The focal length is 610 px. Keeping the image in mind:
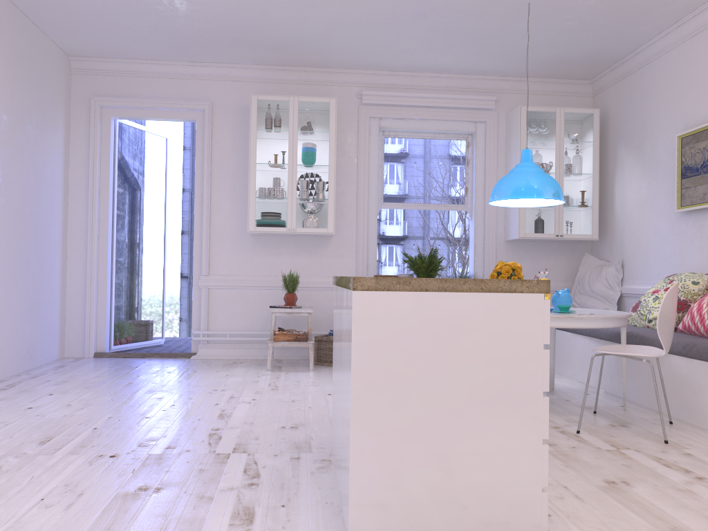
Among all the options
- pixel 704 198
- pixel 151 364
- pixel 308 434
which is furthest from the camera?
pixel 151 364

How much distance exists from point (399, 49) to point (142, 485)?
176 inches

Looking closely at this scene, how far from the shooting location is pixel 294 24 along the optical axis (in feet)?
16.8

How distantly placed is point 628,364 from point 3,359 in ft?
15.3

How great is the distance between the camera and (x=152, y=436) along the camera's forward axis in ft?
10.4

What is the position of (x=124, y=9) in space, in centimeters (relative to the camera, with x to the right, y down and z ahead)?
(-182, -204, 487)

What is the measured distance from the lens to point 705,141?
4586 mm

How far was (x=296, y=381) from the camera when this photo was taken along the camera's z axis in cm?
486

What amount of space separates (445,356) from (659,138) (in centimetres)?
427

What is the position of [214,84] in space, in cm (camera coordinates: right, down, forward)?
(-140, -182, 615)

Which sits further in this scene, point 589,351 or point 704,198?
point 589,351

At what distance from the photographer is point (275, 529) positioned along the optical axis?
203cm

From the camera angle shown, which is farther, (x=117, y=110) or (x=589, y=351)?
(x=117, y=110)

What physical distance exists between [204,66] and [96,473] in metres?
4.56

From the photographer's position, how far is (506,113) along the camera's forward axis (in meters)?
6.41

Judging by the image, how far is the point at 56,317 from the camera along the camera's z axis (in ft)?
18.9

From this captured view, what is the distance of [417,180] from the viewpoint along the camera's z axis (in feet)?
21.2

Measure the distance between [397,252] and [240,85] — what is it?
4259mm

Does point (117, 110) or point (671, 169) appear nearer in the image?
point (671, 169)

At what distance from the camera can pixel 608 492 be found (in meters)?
2.44

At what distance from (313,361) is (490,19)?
345cm

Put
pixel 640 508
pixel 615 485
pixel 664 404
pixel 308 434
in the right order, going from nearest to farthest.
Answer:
pixel 640 508
pixel 615 485
pixel 308 434
pixel 664 404

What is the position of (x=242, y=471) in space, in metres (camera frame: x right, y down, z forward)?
(-0.48, 0.88, 2.63)
